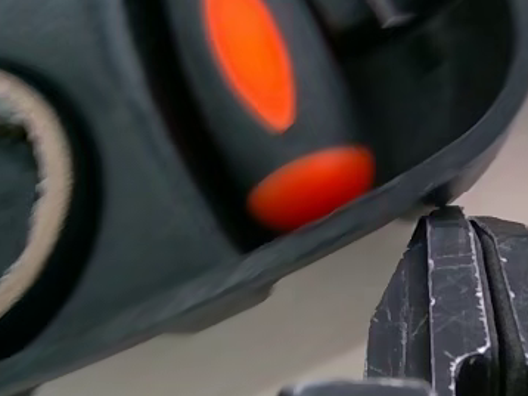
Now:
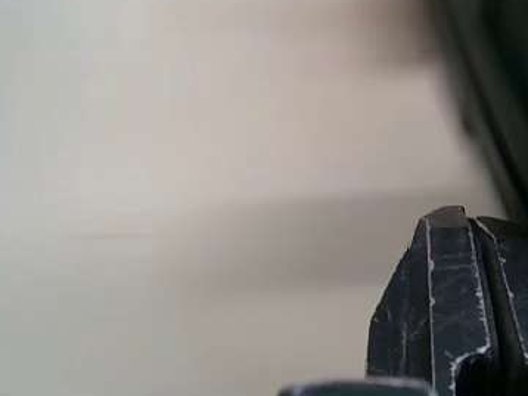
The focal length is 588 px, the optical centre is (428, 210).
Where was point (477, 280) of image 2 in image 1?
on the gripper
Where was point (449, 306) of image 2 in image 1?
on the gripper
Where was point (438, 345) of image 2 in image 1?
on the gripper
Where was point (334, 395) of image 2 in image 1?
on the gripper
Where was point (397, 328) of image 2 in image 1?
on the gripper
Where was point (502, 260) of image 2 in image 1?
on the gripper
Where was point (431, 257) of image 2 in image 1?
on the gripper
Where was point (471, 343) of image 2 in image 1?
on the gripper
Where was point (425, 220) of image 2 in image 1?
on the gripper
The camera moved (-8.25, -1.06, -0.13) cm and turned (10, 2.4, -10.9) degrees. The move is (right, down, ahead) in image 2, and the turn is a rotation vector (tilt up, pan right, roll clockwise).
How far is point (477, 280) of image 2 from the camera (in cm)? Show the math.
Match in image 1: it moves with the camera, so can't triangulate
Depth ≈ 7.2 cm
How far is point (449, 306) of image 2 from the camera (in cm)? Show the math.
Match in image 1: it moves with the camera, so can't triangulate
Depth ≈ 6.8 cm
